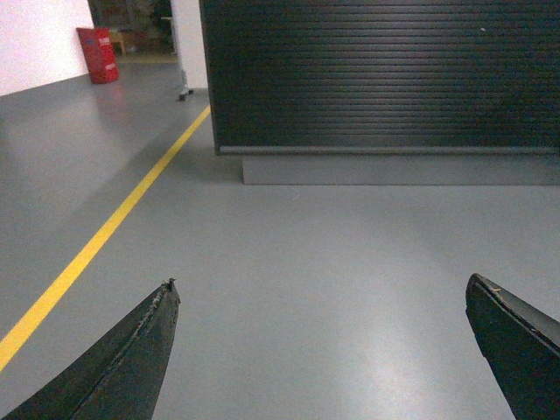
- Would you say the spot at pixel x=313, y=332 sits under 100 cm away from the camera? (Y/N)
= Y
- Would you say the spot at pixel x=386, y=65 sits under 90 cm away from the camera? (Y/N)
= N
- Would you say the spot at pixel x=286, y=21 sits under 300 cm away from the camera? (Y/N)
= Y
